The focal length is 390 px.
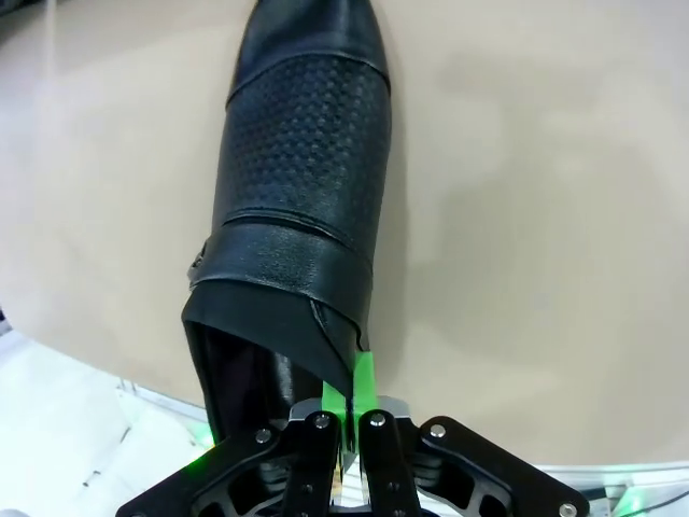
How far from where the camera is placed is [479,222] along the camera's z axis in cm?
19.2

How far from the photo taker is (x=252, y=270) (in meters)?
0.12

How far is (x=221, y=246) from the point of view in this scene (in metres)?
0.13

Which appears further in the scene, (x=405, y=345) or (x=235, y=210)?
(x=405, y=345)

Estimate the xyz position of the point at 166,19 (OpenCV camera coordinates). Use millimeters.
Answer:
(-114, -157, 198)

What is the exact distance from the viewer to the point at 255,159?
0.477 ft

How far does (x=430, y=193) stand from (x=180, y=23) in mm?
185

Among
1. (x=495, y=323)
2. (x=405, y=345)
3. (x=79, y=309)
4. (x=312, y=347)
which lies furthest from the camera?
(x=79, y=309)

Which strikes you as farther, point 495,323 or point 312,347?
point 495,323

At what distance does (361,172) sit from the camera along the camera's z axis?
147mm

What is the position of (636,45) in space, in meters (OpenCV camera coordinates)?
(0.144, -0.108, 0.131)

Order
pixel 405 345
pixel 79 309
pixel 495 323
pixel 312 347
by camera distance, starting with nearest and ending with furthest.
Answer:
pixel 312 347, pixel 495 323, pixel 405 345, pixel 79 309

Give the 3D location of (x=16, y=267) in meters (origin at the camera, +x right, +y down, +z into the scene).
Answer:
(-0.403, 0.003, 0.361)

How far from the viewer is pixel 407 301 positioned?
0.22 meters

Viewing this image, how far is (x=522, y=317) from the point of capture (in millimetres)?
202

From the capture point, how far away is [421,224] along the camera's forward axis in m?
0.20

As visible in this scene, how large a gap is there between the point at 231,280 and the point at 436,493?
0.09 m

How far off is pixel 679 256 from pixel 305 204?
20.2cm

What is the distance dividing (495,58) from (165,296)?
273 mm

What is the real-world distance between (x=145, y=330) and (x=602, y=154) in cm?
35.0

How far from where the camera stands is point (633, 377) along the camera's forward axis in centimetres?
19.1

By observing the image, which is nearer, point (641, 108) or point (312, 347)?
point (312, 347)

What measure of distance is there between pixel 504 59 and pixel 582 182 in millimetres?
72
